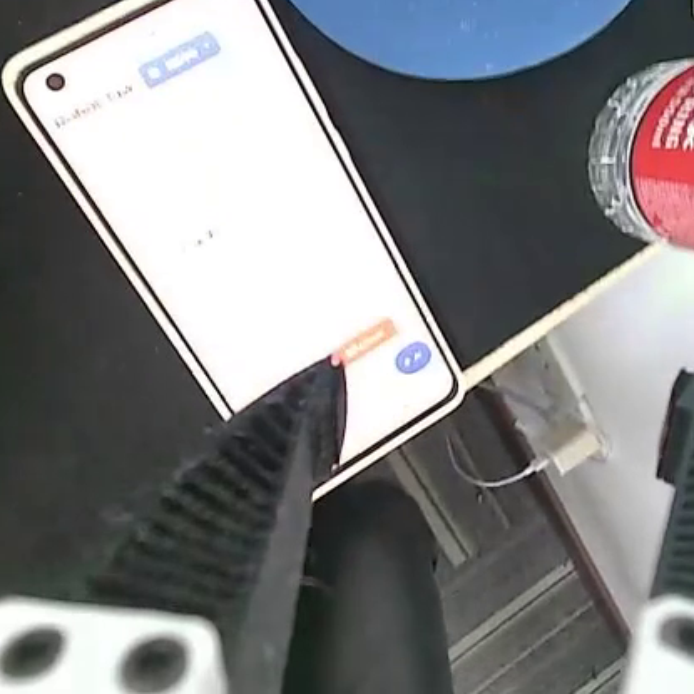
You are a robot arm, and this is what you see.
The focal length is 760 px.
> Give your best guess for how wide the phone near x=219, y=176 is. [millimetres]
I'd estimate 78 millimeters.
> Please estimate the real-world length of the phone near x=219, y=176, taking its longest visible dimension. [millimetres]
161 millimeters, roughly.
